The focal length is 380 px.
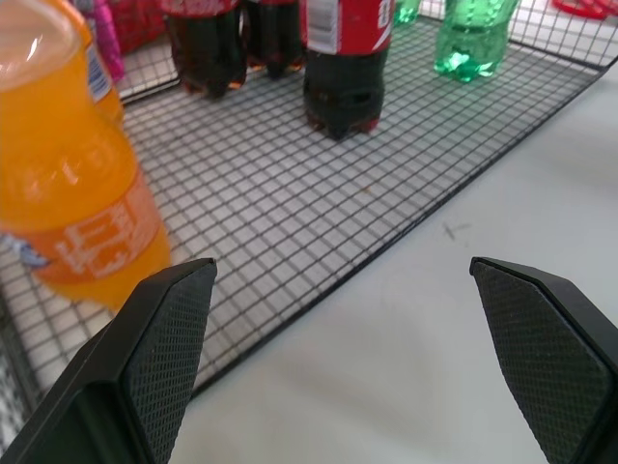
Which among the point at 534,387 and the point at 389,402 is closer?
the point at 534,387

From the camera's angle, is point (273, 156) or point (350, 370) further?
point (273, 156)

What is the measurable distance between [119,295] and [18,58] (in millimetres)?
113

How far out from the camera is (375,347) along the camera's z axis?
0.590 ft

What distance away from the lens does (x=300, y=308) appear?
194 millimetres

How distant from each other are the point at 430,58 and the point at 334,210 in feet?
0.794

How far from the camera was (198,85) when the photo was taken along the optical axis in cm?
31.6

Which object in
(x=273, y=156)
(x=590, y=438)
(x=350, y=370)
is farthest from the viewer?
(x=273, y=156)

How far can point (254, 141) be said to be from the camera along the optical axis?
0.291 meters

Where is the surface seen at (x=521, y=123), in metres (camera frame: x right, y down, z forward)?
(0.172, -0.088, 0.302)

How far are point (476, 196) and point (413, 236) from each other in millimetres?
58

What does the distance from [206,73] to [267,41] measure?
0.062m

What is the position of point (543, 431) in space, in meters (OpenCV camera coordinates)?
(0.046, 0.039, 0.074)

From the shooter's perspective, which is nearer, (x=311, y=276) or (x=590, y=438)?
(x=590, y=438)

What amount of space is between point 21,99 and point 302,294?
14.1 cm

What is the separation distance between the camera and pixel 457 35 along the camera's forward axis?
1.083 feet

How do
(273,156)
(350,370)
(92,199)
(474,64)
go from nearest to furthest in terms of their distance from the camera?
(92,199) < (350,370) < (273,156) < (474,64)

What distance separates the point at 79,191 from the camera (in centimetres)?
14.3

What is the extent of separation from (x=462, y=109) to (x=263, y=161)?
176mm

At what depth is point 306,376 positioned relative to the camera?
0.171 m

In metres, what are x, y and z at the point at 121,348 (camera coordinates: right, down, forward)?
(-0.031, 0.019, 0.062)

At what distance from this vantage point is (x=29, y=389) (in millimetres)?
165

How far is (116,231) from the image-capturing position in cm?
16.3
